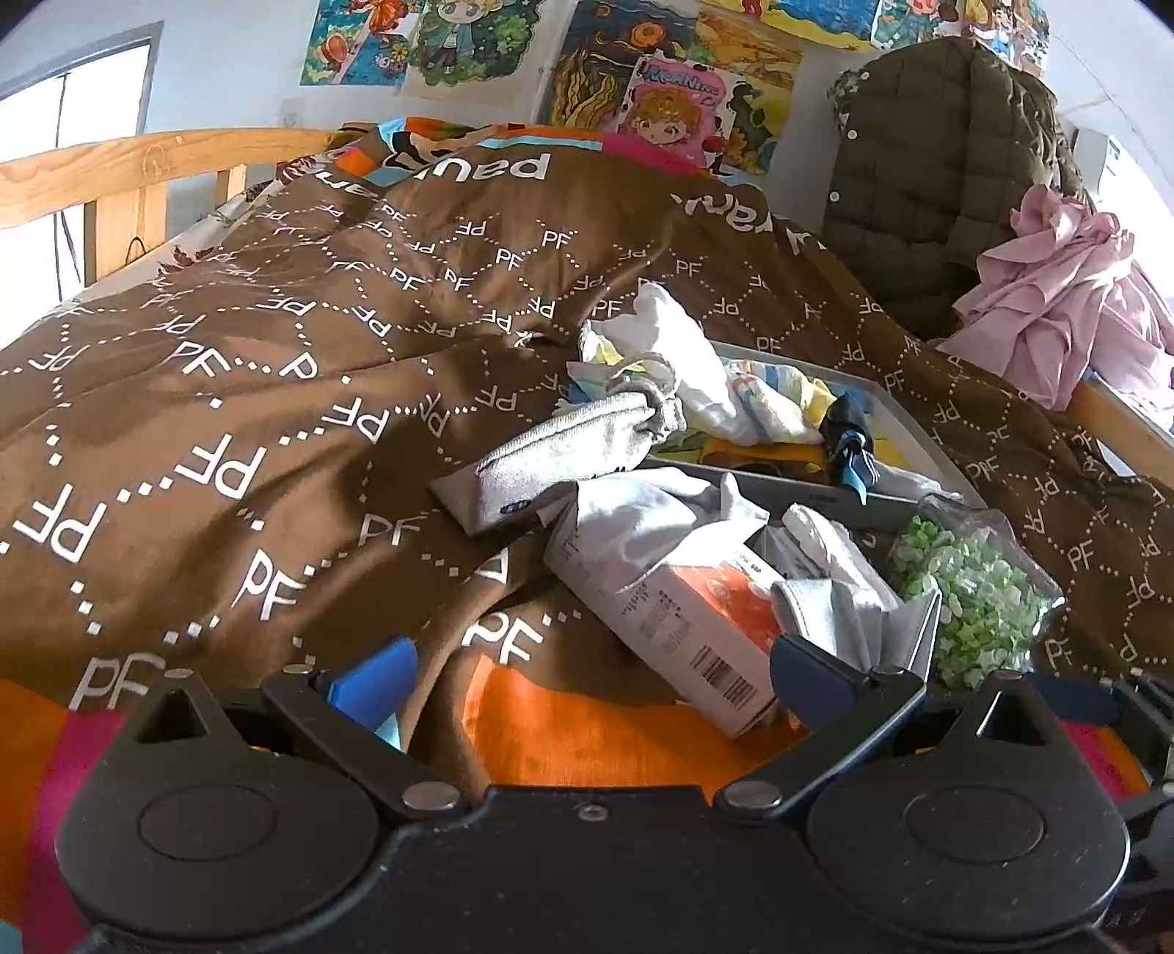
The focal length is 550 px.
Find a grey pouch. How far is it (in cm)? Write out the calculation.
Pixel: (609, 435)
Opposite edges: (543, 423), (574, 482)
Size in the image = √((574 - 543)² + (482 - 423)²) = 67 px
Actual size ≈ 3.0 cm
Depth = focal length × actual size / size in the image = 550 × 3.0 / 67 = 24.6 cm
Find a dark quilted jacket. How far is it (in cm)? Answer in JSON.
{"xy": [947, 133], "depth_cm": 62.3}
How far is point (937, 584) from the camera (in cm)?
29.0
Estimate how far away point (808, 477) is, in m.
0.365
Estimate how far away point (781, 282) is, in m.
0.651
